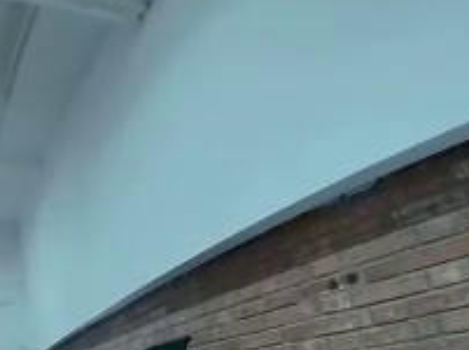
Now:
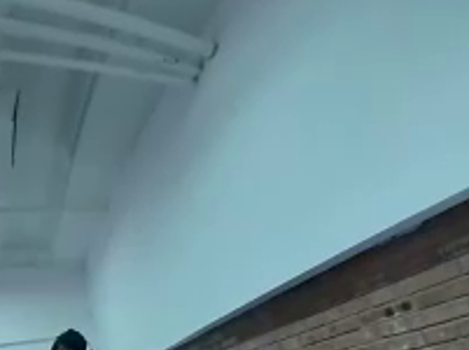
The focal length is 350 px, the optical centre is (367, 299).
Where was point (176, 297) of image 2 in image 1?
[103, 260]
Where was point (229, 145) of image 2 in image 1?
[168, 89]
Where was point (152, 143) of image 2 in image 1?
[91, 90]
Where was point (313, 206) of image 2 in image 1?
[252, 156]
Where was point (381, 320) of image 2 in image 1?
[323, 294]
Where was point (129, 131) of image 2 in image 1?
[69, 77]
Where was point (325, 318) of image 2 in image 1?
[260, 289]
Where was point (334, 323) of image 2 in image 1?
[270, 294]
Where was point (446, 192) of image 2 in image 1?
[408, 142]
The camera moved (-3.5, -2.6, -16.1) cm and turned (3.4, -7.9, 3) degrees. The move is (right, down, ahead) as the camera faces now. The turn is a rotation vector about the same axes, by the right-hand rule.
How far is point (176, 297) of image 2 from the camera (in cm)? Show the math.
Same point in image 1: (103, 260)
Lens distortion: too large to triangulate
Depth by eye ≈ 203.5 cm
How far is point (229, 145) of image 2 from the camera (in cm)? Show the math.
Same point in image 1: (168, 89)
Lens distortion: too large to triangulate
Depth by eye ≈ 152.3 cm
